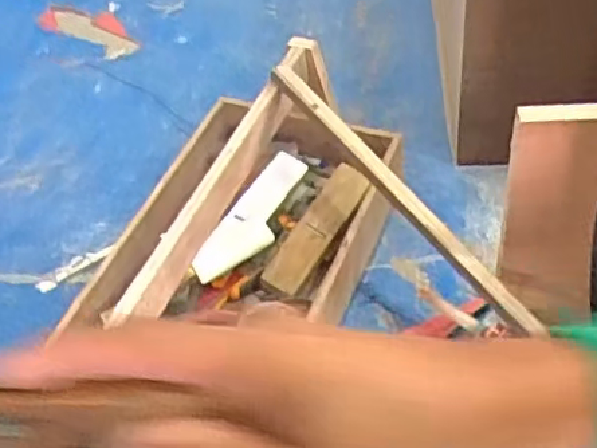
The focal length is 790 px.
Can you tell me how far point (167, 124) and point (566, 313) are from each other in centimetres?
66.2

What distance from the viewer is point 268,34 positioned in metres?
1.361

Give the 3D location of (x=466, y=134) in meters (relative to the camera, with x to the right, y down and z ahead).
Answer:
(0.231, -0.123, 1.093)

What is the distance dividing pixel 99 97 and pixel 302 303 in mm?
574

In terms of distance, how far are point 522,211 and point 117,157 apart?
646mm

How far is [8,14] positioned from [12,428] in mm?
1409

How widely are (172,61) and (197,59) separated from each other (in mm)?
42

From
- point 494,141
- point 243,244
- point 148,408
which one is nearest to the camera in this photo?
point 148,408

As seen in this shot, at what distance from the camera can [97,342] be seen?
27.6 cm

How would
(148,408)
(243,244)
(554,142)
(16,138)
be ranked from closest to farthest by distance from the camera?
(148,408), (554,142), (243,244), (16,138)

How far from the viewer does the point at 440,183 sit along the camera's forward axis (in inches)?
43.44

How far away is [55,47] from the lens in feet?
4.516

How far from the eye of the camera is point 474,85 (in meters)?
1.030

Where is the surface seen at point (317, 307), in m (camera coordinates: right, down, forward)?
(0.021, 0.092, 0.869)

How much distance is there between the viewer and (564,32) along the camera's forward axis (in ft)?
3.111

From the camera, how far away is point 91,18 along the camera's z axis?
1.454 metres

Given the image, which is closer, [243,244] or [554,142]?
[554,142]

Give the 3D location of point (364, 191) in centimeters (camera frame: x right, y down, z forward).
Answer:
(8.0, -4.0, 96.6)

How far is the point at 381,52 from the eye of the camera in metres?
1.250

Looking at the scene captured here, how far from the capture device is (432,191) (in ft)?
3.602

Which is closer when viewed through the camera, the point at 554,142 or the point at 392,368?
the point at 392,368

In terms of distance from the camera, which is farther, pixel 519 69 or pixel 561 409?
pixel 519 69

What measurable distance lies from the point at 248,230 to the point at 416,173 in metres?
0.288
